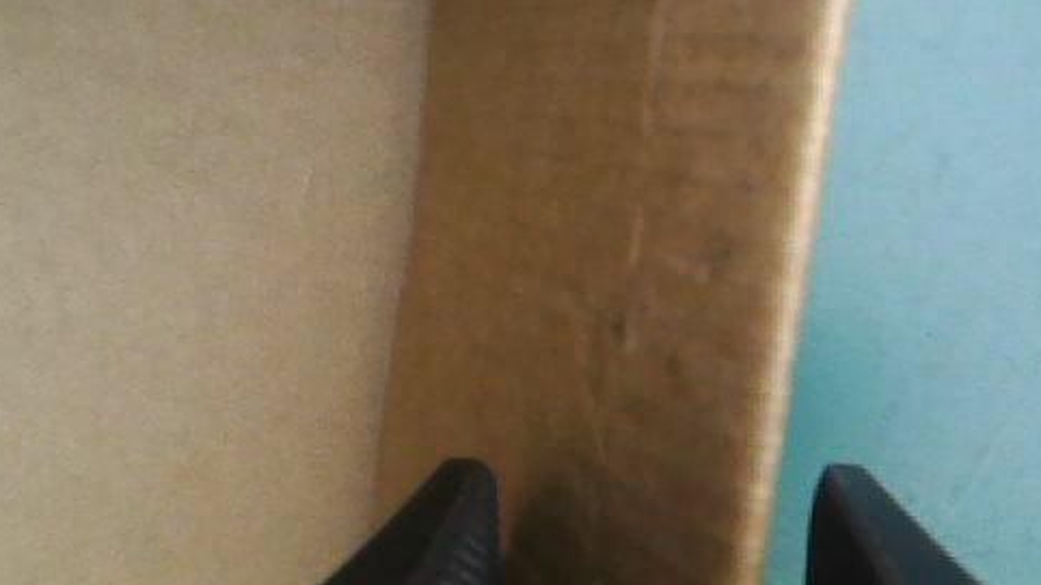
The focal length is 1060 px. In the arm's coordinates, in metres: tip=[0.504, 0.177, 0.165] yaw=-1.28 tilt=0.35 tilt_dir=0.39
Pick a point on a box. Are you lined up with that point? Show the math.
Box: at (277, 270)
Spot straight below the gripper: (653, 538)
Gap right in the image: about -0.070 m
Gap up in the image: about 0.027 m
Image right, in the arm's axes = (cos(yaw), sin(yaw)) = (cos(-1.28), sin(-1.28)) = (0.287, -0.958)
Image up, in the arm's axes = (-sin(yaw), cos(yaw)) = (0.958, 0.287)
Move = gap right * image right + gap up * image up = -0.070 * (0.287, -0.958) + 0.027 * (0.958, 0.287) = (0.006, 0.075) m
New position = tip + move = (0.504, 0.177) + (0.006, 0.075) = (0.510, 0.252) m
Distance to move = sqrt(0.006^2 + 0.075^2) = 0.075 m
Lined up (within 0.02 m)? 0.075 >= 0.02, so no
